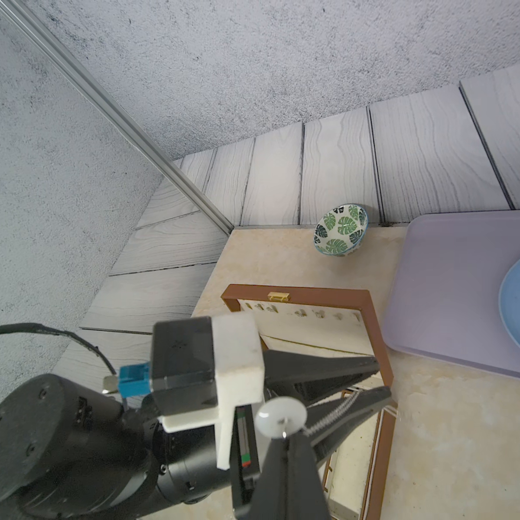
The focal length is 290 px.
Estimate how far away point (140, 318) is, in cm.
77.1
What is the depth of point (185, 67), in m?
0.558
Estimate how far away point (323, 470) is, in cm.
41.1
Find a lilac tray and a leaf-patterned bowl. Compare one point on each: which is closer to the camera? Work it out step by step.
Lilac tray: at (462, 250), depth ≈ 51.8 cm
Leaf-patterned bowl: at (343, 224), depth ≈ 66.7 cm
Compare the depths: 51.8 < 66.7
Answer: lilac tray
